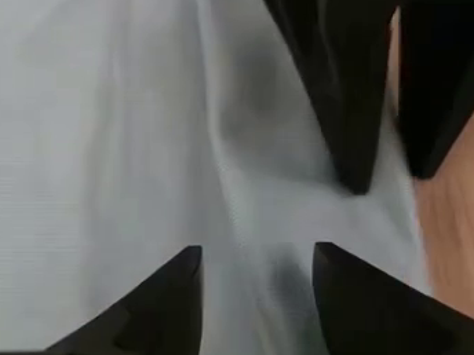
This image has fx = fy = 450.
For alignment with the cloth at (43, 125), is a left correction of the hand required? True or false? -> true
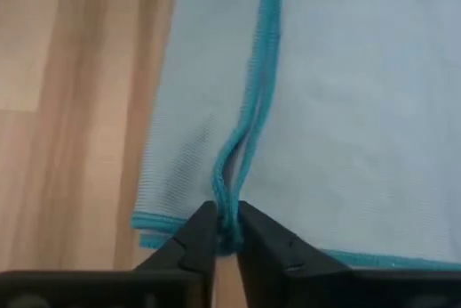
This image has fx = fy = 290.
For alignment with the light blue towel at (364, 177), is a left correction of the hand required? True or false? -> false
